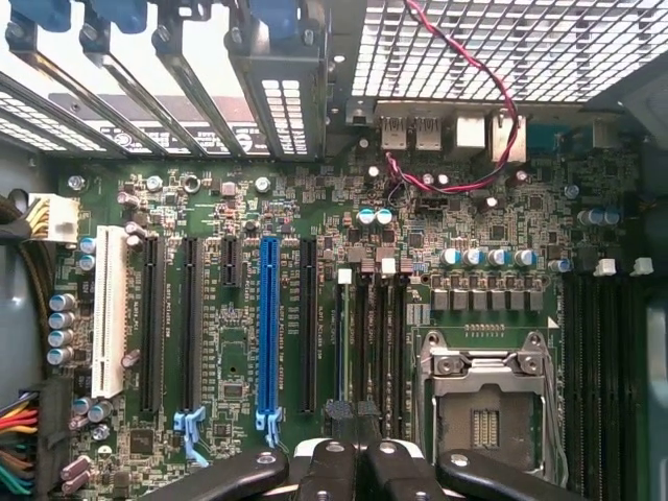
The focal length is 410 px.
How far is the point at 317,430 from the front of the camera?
0.219 metres

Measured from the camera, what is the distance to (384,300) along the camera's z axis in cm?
22.0

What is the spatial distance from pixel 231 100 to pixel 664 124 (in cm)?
17.9

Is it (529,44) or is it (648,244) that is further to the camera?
(648,244)

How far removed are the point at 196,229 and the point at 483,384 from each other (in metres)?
0.176

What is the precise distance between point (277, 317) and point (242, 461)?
132 mm

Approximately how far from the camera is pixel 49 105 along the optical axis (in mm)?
154

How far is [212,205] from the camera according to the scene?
223mm

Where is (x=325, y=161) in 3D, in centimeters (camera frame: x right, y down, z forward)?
(-0.4, -5.2, 22.6)

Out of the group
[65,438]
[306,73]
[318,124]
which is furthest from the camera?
[65,438]

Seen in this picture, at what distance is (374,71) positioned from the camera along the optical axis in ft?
0.544

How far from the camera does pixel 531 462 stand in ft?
0.718

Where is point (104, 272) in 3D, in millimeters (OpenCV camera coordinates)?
(-115, 9, 207)

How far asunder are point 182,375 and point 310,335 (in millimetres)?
70

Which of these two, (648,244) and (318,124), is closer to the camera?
(318,124)

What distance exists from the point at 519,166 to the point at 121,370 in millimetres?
242

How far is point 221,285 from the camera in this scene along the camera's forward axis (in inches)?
8.70

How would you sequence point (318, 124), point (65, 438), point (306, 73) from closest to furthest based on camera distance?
point (306, 73)
point (318, 124)
point (65, 438)

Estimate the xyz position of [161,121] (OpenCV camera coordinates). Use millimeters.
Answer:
(-72, -56, 171)

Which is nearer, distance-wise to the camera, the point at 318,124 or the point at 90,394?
the point at 318,124

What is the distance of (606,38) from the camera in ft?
0.457

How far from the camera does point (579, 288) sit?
0.734 ft

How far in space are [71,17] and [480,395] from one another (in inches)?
9.16
